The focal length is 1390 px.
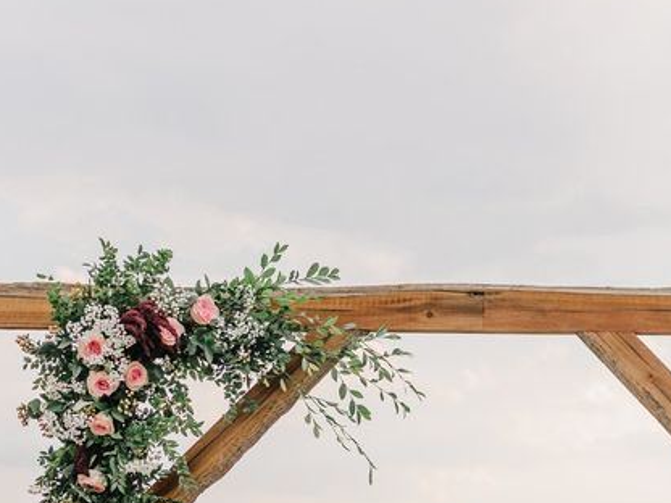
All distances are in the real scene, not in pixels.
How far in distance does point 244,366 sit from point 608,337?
1.25 m

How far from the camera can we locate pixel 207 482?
456cm

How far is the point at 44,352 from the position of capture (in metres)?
4.48

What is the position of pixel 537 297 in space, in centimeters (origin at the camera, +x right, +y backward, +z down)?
(68, -468, 16)

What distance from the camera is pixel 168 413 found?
449 centimetres

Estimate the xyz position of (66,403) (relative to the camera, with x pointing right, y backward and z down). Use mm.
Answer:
(-842, -4423, 479)

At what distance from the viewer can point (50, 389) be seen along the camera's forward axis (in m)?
4.44

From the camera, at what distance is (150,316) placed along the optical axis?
443cm

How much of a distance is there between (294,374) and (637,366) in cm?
119

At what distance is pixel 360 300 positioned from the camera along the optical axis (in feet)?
15.2

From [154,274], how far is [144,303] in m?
0.13

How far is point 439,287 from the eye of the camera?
4.66 meters

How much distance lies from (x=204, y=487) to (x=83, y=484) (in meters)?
0.41

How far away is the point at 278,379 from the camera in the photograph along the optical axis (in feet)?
15.0

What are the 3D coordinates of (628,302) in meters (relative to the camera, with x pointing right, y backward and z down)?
(1.00, -4.73, 0.17)

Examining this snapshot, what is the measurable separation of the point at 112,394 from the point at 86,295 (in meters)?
0.33

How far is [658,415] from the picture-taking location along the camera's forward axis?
478 cm

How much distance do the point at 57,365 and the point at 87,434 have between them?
0.25 m
